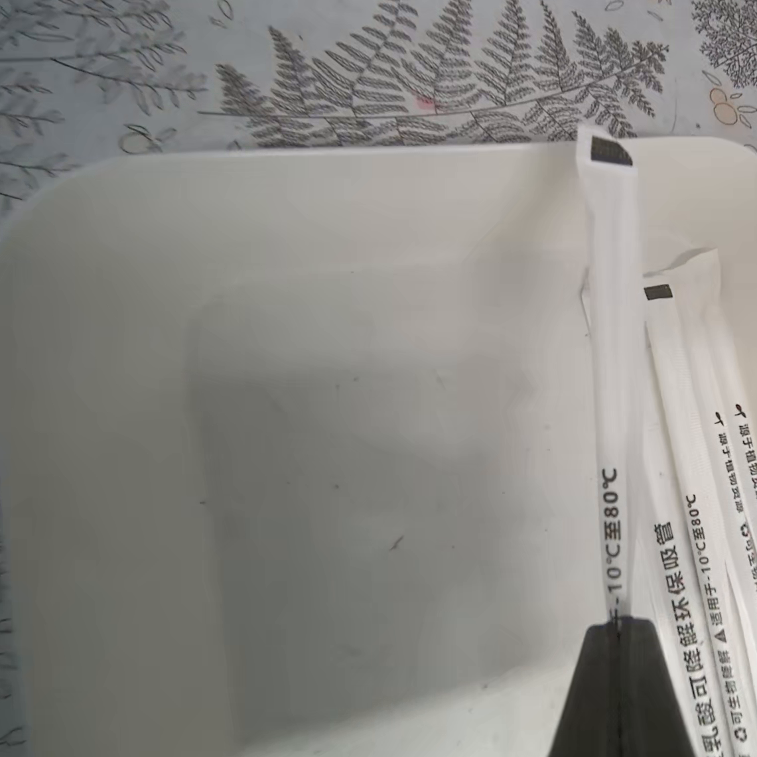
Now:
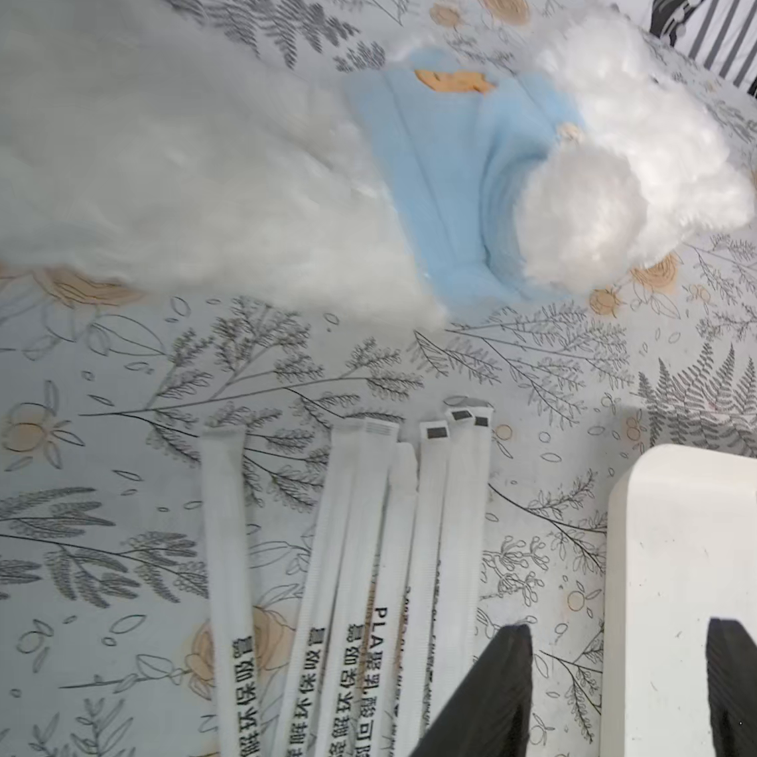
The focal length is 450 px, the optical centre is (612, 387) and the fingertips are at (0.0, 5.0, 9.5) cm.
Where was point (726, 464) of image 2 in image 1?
[400, 170]
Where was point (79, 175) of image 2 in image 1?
out of view
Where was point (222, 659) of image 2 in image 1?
out of view
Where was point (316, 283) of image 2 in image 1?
out of view
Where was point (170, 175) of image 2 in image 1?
out of view
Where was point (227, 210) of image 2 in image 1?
out of view
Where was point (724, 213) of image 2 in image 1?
out of view
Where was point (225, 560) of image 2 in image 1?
out of view
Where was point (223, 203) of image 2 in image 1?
out of view
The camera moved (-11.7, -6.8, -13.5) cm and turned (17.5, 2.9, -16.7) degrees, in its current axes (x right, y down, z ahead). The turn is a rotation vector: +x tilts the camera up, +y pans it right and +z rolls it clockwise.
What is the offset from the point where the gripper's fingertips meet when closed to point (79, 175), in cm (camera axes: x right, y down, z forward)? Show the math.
In image 1: out of view, so can't triangulate
Depth ≈ 9.8 cm
Right of the camera ≈ -11.7 cm
Down from the camera ≈ -4.4 cm
Offset = (right, down, depth) - fingertips = (-11.7, -4.4, 9.8) - (0.0, 5.0, 9.5) = (-11.7, -9.4, 0.3) cm
Between the fingers? no
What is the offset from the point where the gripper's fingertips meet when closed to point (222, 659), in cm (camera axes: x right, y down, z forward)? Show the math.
In image 1: out of view, so can't triangulate
Depth ≈ 16.2 cm
Right of the camera ≈ -14.2 cm
Down from the camera ≈ 9.2 cm
Offset = (right, down, depth) - fingertips = (-14.2, 9.2, 16.2) - (0.0, 5.0, 9.5) = (-14.2, 4.2, 6.7) cm
Between the fingers? no
